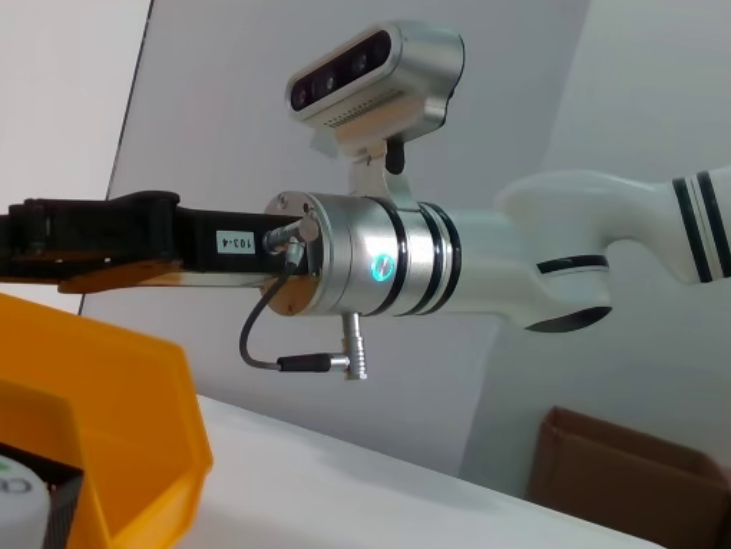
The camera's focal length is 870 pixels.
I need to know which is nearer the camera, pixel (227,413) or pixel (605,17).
pixel (227,413)
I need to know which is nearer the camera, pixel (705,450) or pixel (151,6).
pixel (151,6)
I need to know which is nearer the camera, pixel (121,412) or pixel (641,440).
pixel (121,412)
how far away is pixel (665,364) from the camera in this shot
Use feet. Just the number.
8.9
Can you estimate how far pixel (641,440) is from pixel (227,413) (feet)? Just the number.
7.2
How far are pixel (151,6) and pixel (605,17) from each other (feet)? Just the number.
6.1
